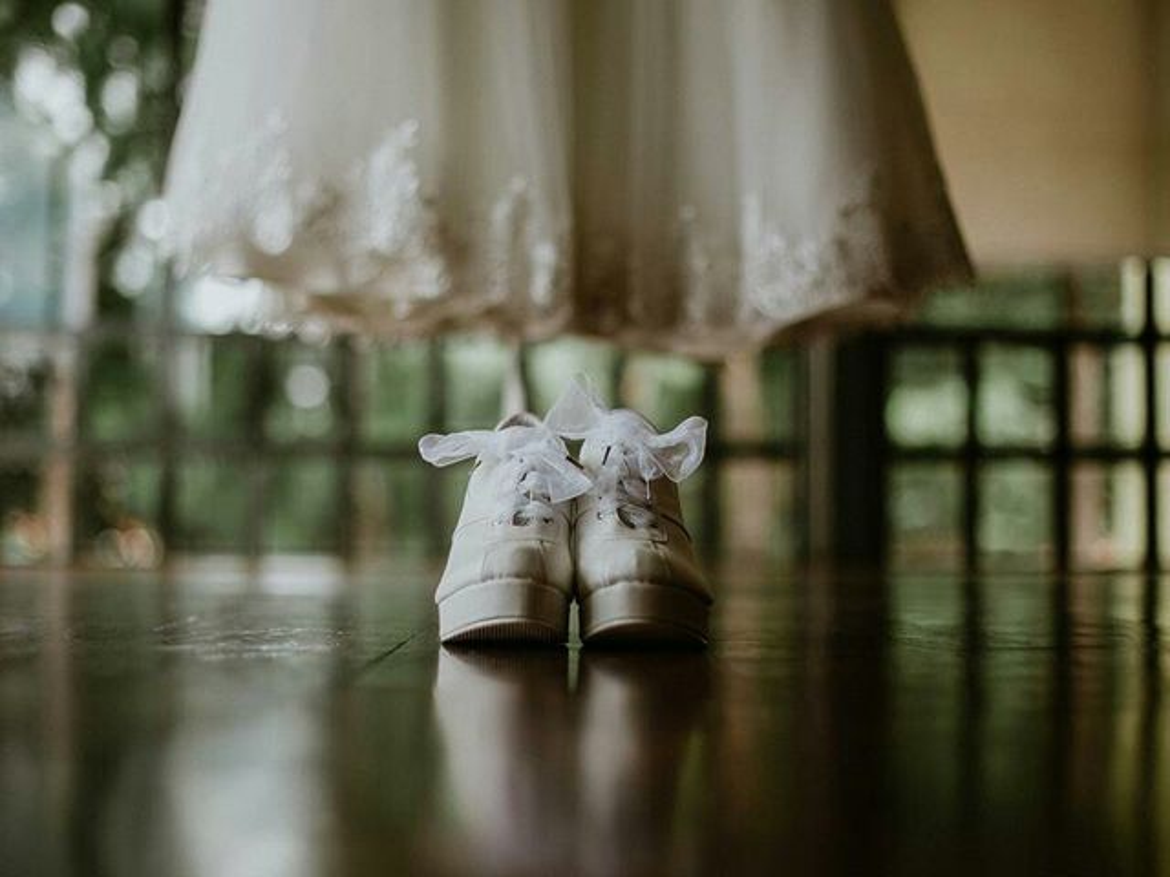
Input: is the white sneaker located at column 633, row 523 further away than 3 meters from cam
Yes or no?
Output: no
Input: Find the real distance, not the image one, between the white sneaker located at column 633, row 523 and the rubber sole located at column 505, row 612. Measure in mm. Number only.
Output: 117
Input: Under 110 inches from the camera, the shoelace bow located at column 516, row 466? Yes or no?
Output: yes
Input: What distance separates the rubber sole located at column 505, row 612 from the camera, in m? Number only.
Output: 1.477
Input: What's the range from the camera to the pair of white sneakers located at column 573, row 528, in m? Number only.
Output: 1.561
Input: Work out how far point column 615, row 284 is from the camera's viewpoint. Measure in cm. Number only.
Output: 217.8
